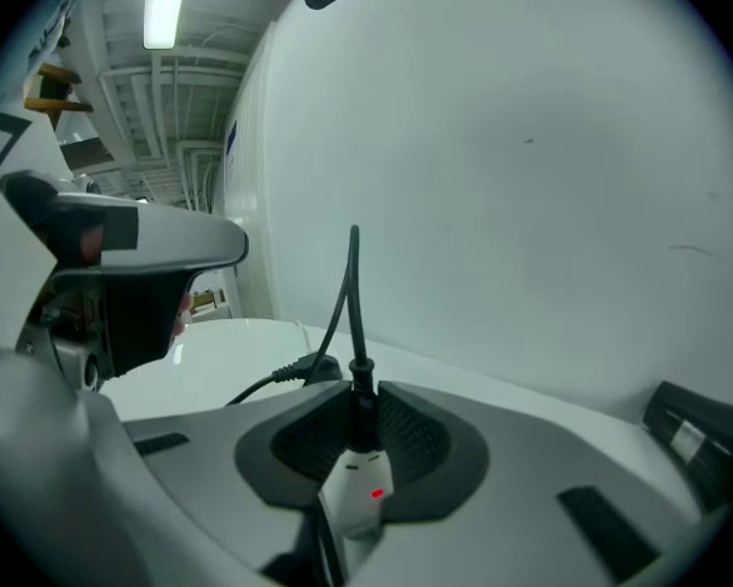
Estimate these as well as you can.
The camera depth at the surface at (492, 283) is 15.5 cm.
Along the camera's viewing axis, the surface at (363, 194) is 23.2 cm out.
In this photo, of the surface at (348, 219) and the surface at (268, 253), the one closer to the camera is the surface at (348, 219).
